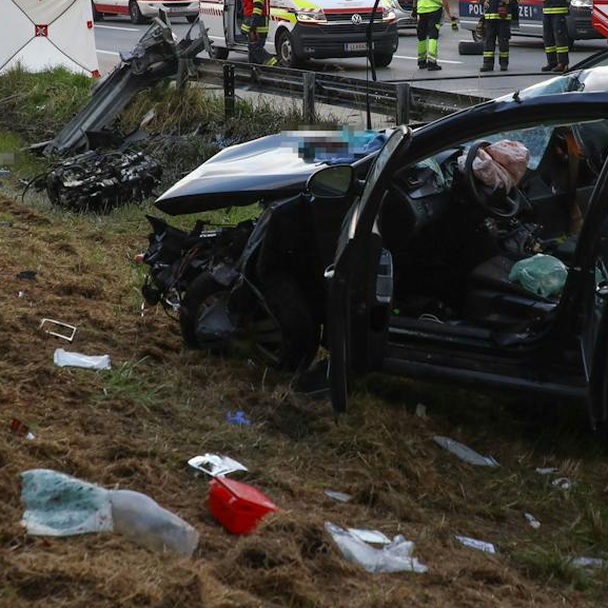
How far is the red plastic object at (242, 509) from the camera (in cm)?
443.4
